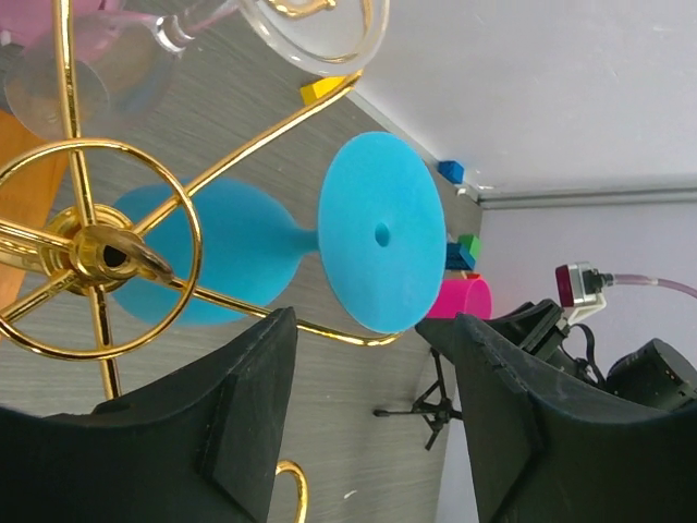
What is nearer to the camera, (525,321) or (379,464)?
(525,321)

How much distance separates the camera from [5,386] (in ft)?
1.253

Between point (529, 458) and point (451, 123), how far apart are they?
0.726 meters

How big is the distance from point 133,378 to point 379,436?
0.421m

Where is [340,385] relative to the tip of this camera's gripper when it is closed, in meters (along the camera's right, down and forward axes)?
(-0.018, 0.157, 0.524)

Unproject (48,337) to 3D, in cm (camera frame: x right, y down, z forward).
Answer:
(-24.6, 6.2, 40.2)

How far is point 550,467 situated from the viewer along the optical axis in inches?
2.54

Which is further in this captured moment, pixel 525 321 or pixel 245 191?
pixel 525 321

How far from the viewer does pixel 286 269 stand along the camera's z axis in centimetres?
22.5

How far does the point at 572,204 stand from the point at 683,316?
0.929ft

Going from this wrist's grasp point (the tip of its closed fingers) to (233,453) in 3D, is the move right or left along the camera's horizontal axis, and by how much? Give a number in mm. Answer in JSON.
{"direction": "left", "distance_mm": 29}

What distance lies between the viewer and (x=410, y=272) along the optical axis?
0.187m

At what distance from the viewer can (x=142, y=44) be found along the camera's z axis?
0.197 metres

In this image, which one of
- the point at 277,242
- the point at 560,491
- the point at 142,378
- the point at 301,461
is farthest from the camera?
the point at 301,461

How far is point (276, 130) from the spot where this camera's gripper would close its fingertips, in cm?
7.1

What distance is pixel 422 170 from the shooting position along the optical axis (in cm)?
19.1

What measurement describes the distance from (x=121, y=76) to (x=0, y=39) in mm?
232

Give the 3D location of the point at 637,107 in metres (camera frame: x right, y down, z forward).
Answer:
(0.384, -0.205, 0.595)

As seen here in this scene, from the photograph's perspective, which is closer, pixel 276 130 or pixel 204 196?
pixel 276 130

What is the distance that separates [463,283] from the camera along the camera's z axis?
2.050ft

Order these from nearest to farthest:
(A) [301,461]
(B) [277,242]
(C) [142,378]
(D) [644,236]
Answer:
(B) [277,242] → (C) [142,378] → (A) [301,461] → (D) [644,236]

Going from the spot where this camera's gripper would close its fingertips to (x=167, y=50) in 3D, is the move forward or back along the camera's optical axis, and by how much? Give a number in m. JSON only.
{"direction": "forward", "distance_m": 0.051}

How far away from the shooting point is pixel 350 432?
0.692 m

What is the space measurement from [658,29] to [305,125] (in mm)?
409

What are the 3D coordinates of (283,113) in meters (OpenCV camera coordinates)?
(-0.078, -0.180, 0.581)

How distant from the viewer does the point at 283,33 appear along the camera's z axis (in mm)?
140

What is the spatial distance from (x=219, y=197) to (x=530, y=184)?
0.821 meters
